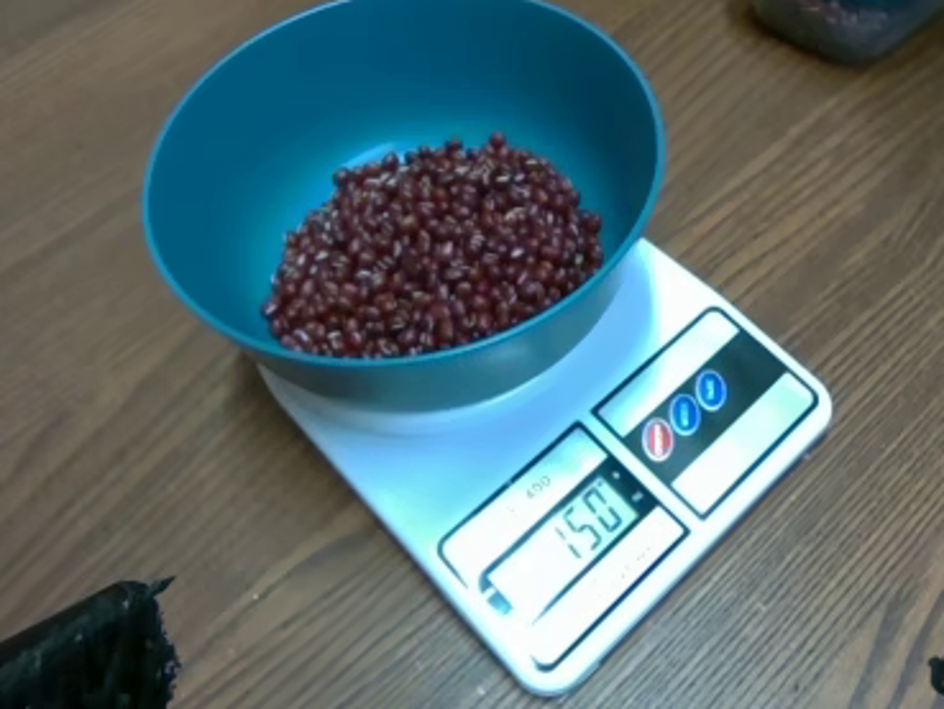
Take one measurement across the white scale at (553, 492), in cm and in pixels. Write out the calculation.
Actual span ≈ 15.1 cm
Opposite edges: (402, 544), (699, 282)
Apparent span = √((699 − 402)² + (544 − 282)²) = 396 px
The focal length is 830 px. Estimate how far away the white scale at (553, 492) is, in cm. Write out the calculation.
Distance = focal length × actual span / apparent span = 830 × 15.1 / 396 = 31.6 cm
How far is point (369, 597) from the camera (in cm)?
29.1
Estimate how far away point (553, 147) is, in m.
0.339
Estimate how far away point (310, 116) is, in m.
0.328
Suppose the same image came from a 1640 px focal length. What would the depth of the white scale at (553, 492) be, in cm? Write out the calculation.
Distance = focal length × actual span / apparent span = 1640 × 15.1 / 396 = 62.5 cm
